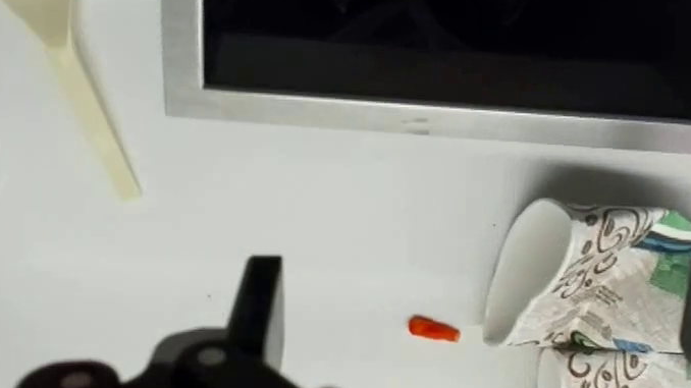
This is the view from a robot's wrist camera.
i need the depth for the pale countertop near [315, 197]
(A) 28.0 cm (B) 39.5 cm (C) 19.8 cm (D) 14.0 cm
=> B
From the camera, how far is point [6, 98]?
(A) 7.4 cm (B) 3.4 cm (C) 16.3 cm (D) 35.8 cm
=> D
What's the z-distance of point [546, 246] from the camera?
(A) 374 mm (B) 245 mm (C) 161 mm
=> A
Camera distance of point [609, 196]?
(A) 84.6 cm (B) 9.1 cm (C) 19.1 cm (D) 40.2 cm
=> D
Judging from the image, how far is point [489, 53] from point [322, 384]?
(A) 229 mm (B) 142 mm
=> A
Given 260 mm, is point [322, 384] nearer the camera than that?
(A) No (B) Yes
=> A
